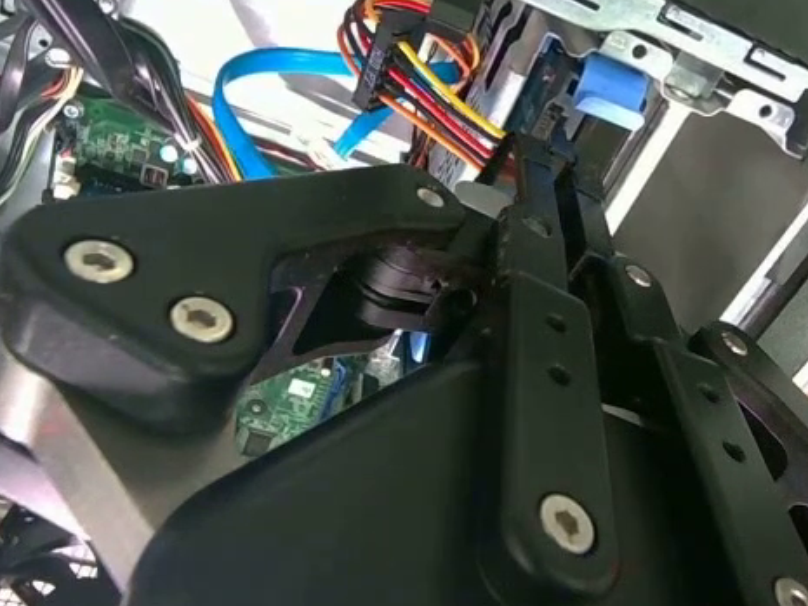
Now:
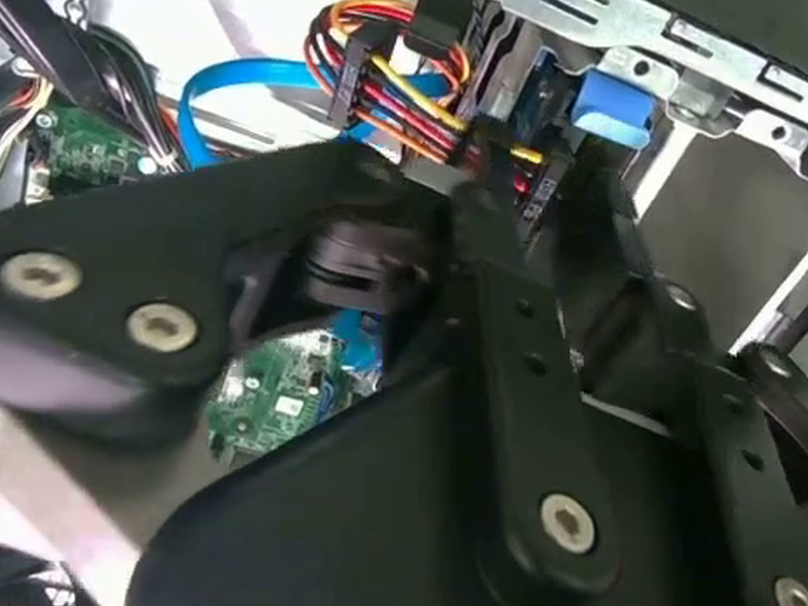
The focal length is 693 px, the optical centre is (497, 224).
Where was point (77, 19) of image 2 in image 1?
[109, 13]
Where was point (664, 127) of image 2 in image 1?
[659, 107]
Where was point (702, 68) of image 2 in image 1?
[694, 51]
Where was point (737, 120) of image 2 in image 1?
[727, 100]
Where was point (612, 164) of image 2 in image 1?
[608, 144]
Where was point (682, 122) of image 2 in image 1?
[676, 102]
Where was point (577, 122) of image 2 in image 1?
[578, 105]
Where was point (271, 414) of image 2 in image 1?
[284, 396]
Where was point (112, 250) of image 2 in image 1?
moved
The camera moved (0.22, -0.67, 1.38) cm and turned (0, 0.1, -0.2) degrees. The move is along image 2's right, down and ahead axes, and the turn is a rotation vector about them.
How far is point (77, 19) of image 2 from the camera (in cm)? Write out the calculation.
Match in image 1: (109, 13)
Lens distortion: small
With the camera's turn undone = (109, 13) rotated by (0, -0.1, 0.2) degrees = (108, 11)
Disparity in x = 108 - 77 = 31 px
Pixels from centre = 108 - 497 = -389 px
Depth = (focal length · move right - pixels from centre · move ahead) / disparity = (693 · 0.22 - (-389) · 1.38) / 31 = (152.46 - (-536.82)) / 31 = 689.28 / 31 = 22.2 cm
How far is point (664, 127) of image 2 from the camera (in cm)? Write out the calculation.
Match in image 1: (659, 107)
Lens distortion: small
With the camera's turn undone = (659, 107) rotated by (0, -0.1, 0.2) degrees = (658, 108)
Disparity in y = 108 - 127 = -19 px
Pixels from centre = 108 - 224 = -116 px
Depth = (focal length · move down - pixels from centre · move ahead) / disparity = (693 · (-0.67) - (-116) · 1.38) / (-19) = (-464.31 - (-160.08)) / (-19) = -304.23 / (-19) = 16.0 cm
